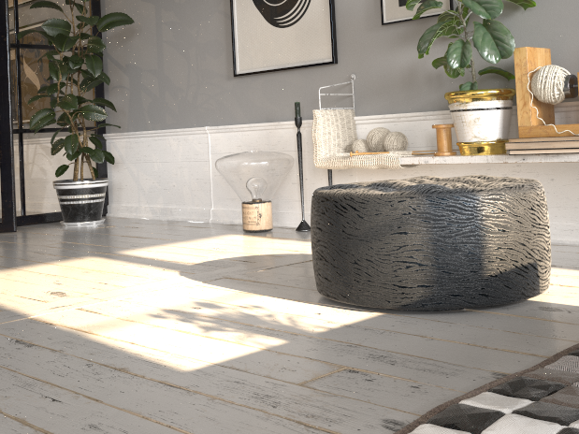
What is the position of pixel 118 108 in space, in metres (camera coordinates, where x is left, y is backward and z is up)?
(1.23, -5.85, 0.77)

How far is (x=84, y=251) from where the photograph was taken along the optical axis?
4.09 m

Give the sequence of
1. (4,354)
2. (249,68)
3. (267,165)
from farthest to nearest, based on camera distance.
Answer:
1. (249,68)
2. (267,165)
3. (4,354)

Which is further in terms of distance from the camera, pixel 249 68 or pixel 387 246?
pixel 249 68

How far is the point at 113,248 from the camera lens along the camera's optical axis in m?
4.13

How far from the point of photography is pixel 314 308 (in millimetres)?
2503

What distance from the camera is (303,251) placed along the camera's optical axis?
371 cm

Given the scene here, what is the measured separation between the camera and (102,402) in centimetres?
170

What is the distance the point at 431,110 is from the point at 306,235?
91 centimetres

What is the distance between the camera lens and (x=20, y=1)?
547 cm

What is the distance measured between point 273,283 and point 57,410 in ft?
4.40

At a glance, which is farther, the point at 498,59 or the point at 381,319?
the point at 498,59

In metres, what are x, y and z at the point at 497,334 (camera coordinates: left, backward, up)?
(-0.51, -2.10, -0.28)

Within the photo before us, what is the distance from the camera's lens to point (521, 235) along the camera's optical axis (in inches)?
92.6

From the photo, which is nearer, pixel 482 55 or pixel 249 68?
pixel 482 55

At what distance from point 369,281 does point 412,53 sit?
77.1 inches

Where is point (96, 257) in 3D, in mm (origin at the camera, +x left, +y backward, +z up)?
(883, -3833, -184)

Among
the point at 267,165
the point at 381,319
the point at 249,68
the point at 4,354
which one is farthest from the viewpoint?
the point at 249,68

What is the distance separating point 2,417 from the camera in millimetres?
1634

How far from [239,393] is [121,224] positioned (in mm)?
3809

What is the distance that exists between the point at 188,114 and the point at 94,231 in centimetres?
96

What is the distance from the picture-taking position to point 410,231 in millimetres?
2298

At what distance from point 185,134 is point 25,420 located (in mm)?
3822
